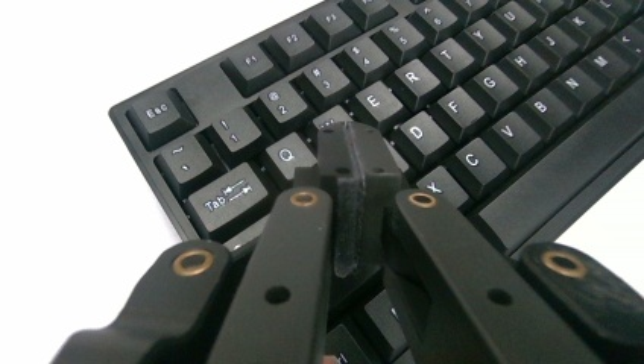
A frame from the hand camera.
Which is closer: the spot at column 360, row 175, the spot at column 84, row 294?
1. the spot at column 84, row 294
2. the spot at column 360, row 175
2. the spot at column 360, row 175
Guess how far the spot at column 113, row 203 is from the lens.
1. 19.3 cm
2. 7.5 cm
3. 12.0 cm
3. 12.0 cm
Work out how far the spot at column 189, row 49 is from the camera's viewpoint.
1. 4.3 cm
2. 14.8 cm
3. 2.3 cm
4. 8.0 cm
2. 14.8 cm
Tell me the distance from the camera to the spot at column 503, row 249.
1. 10.3 cm
2. 7.1 cm
1. 10.3 cm
Tell me the distance from the camera to the spot at column 18, row 170.
1. 55.6 cm
2. 12.3 cm
3. 5.8 cm
4. 26.1 cm
2. 12.3 cm
What's the 3D distance the spot at column 189, row 49 to the spot at column 113, row 203?
1. 2.1 cm
2. 14.3 cm
3. 7.5 cm
4. 4.0 cm
3. 7.5 cm
Quick one: depth of the spot at column 491, row 88?
1. 7.7 cm
2. 19.4 cm
3. 12.2 cm
3. 12.2 cm
